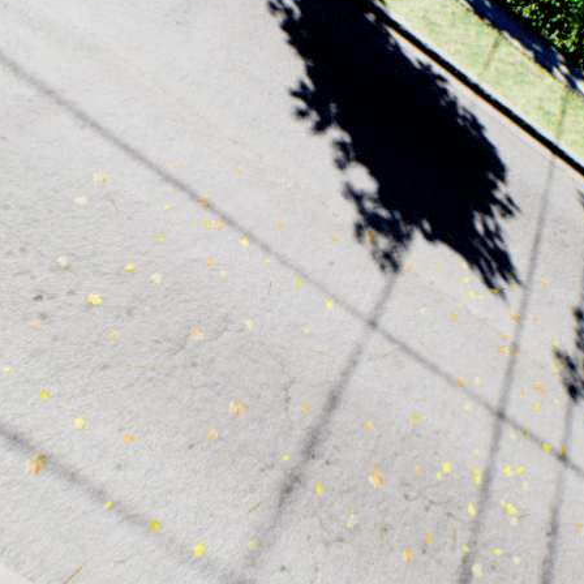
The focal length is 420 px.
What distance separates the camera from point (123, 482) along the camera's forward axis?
3089 millimetres

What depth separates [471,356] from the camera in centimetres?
498

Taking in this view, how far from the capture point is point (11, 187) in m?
3.64

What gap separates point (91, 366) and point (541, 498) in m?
4.71

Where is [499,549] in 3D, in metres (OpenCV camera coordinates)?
(1.99, 2.48, 4.12)

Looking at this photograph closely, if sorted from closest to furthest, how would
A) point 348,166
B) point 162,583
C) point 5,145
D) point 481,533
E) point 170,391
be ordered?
1. point 162,583
2. point 170,391
3. point 5,145
4. point 481,533
5. point 348,166

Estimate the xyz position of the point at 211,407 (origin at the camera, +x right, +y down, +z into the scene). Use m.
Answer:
(-0.70, 1.00, 3.57)

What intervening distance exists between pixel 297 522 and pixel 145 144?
3.97 m

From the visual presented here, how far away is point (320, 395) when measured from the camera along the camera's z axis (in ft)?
13.2

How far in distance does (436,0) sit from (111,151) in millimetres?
7309

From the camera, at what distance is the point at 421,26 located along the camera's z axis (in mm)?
7509

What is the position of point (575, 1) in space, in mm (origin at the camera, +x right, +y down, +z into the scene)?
(5540, -5696, 8536)

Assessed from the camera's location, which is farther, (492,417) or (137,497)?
(492,417)

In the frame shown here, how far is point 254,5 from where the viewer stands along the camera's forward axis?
6106 mm

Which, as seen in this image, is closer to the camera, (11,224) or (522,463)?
(11,224)

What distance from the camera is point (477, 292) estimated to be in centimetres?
546

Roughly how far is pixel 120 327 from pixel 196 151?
2203mm

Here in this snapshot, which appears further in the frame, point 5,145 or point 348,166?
point 348,166

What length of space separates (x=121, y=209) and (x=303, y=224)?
1954 mm

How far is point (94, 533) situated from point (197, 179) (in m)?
3.36

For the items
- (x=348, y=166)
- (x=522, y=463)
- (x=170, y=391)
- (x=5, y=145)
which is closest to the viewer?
(x=170, y=391)

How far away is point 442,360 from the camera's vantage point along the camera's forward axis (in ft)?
15.7

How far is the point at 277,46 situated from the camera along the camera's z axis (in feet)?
19.4
